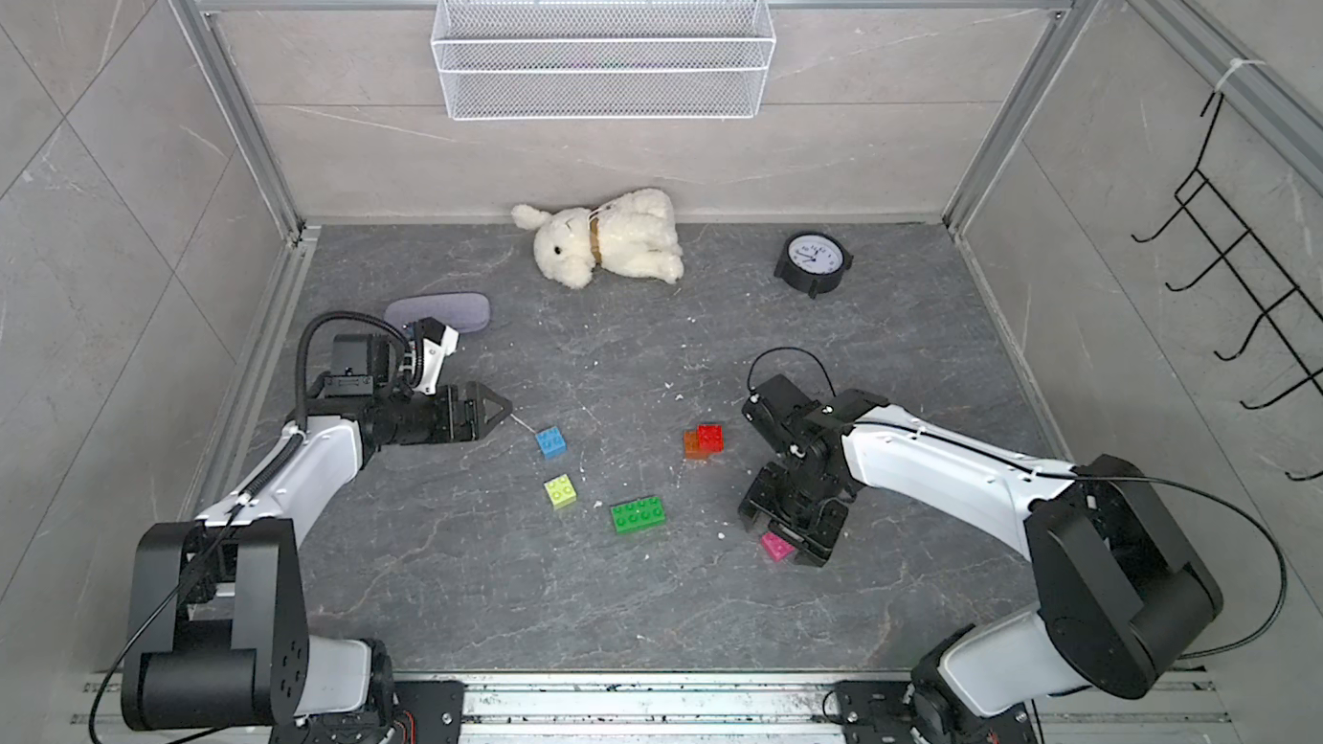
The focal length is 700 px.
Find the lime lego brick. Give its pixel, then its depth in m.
(561, 490), 0.901 m
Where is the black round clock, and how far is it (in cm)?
(812, 263), 113.6 cm
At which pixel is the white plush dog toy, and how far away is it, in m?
(633, 230), 1.077 m
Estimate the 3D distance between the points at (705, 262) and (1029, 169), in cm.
51.8
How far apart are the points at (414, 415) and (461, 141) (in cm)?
52.6
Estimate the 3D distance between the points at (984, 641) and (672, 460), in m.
0.42
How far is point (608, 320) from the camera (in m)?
1.09
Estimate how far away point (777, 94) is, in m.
1.06
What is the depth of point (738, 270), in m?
1.17
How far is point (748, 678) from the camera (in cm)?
78.0
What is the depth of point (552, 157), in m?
1.17
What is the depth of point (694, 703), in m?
0.77
